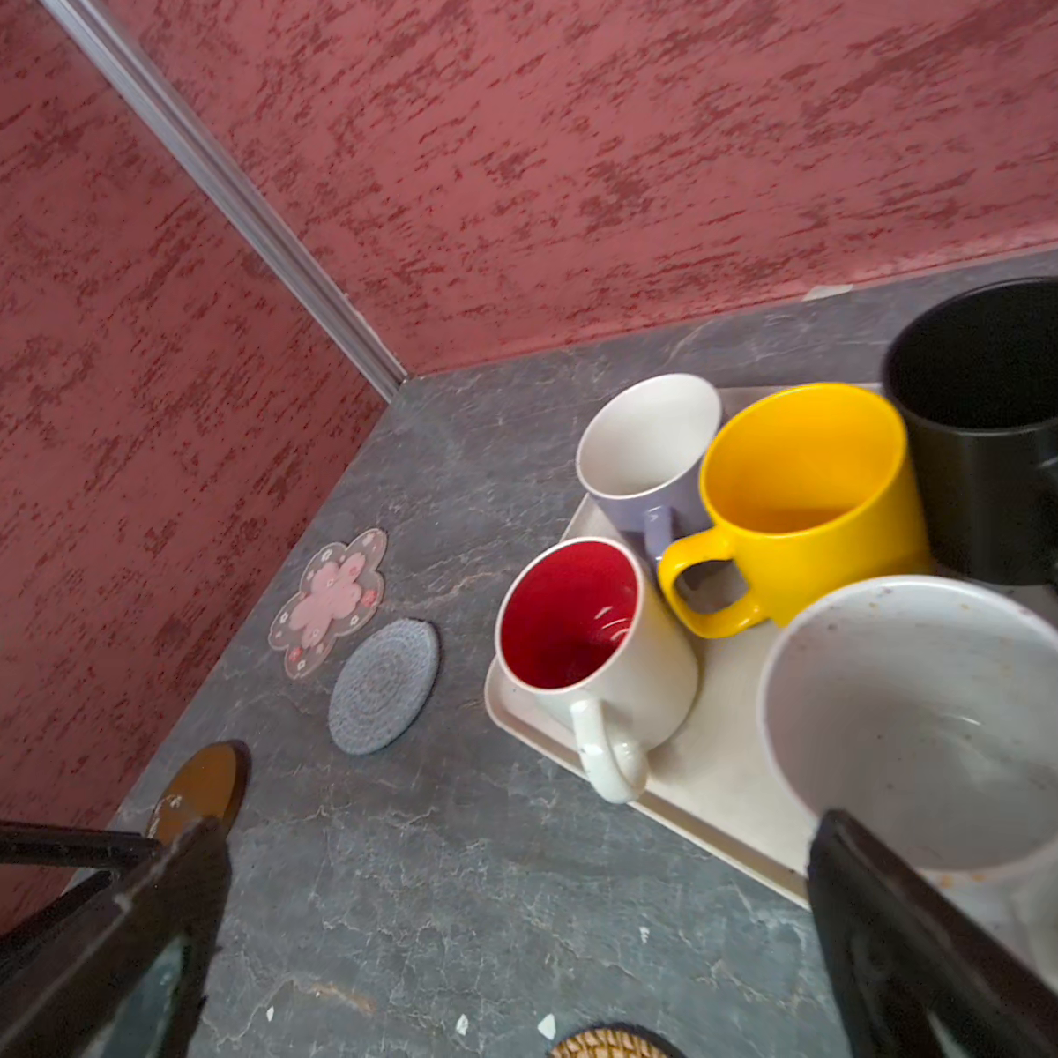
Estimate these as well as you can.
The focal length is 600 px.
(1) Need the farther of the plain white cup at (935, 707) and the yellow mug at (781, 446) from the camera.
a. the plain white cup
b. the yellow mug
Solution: b
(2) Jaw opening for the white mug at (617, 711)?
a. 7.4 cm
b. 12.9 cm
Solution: a
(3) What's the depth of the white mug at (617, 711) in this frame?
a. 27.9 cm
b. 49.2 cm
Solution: a
